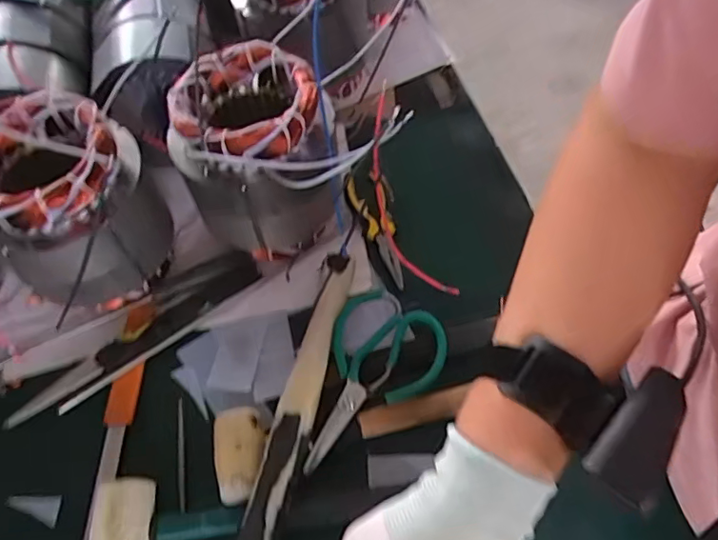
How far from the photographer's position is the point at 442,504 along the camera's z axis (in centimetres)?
27.1

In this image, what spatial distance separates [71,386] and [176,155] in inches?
9.45

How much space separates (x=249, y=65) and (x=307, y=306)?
245 mm

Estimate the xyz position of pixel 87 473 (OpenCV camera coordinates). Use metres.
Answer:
(-0.287, 0.215, 0.576)

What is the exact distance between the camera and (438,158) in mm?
627

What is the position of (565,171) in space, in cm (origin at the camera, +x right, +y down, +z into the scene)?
(11.2, -5.3, 29.5)

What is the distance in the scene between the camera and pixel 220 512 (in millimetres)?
454

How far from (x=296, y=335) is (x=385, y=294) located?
0.10 meters

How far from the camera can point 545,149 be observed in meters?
1.76

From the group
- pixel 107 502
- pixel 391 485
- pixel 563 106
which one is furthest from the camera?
pixel 563 106

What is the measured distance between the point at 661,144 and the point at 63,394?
20.57 inches

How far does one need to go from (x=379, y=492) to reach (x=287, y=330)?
18.3 cm

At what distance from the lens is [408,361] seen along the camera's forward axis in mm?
542

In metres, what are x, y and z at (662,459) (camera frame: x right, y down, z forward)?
(0.148, 0.092, 0.266)

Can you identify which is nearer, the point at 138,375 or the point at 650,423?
the point at 650,423

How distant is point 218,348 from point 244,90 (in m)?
0.26

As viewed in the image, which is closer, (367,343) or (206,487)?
(206,487)

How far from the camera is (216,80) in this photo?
20.17 inches

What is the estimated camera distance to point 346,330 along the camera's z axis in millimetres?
548

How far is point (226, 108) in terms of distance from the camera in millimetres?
521

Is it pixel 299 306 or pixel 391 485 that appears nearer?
pixel 391 485

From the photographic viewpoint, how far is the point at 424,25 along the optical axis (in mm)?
802

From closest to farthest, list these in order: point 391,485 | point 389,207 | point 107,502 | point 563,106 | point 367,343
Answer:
point 107,502, point 391,485, point 367,343, point 389,207, point 563,106
